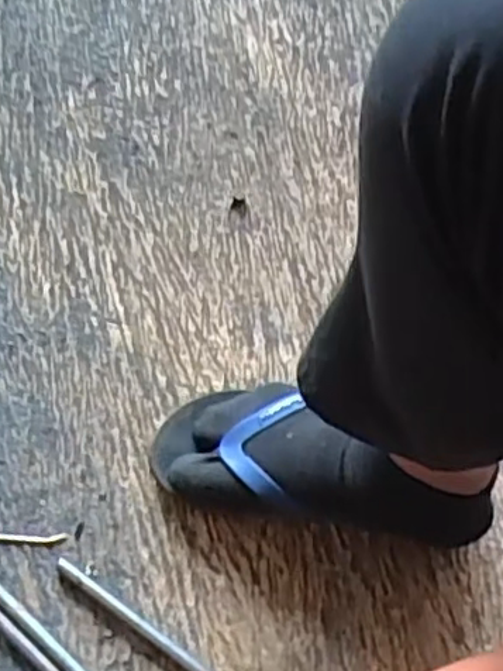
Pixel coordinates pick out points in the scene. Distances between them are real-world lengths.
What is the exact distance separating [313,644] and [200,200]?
39.1 centimetres

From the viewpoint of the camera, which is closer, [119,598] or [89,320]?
[119,598]

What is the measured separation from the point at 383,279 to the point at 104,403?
40.6 cm

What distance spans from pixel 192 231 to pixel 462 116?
0.509m

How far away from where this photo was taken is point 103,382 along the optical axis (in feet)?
2.320

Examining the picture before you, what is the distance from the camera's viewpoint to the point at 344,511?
1.977ft

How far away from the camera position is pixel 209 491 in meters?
0.632

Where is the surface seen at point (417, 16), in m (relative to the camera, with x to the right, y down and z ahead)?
(0.053, -0.101, 0.275)

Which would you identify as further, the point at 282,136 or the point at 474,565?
the point at 282,136

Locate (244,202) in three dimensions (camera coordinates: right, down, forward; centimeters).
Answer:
(-0.7, -11.8, 75.9)

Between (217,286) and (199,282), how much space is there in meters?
0.017

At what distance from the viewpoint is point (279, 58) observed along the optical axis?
0.810 metres

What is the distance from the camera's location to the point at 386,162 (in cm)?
29.7

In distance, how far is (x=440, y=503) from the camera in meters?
0.559

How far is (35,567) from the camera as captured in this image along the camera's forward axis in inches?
25.71

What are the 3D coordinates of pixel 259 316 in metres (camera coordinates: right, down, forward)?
(0.007, -0.016, 0.726)

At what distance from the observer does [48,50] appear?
827 mm

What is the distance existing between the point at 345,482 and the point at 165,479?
150 millimetres

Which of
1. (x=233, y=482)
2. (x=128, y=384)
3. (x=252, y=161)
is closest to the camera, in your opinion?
(x=233, y=482)

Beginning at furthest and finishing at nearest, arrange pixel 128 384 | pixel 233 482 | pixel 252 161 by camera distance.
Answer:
pixel 252 161 > pixel 128 384 > pixel 233 482

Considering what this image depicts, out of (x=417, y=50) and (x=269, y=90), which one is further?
(x=269, y=90)

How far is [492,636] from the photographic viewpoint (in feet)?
2.062

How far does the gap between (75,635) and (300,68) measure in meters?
0.539
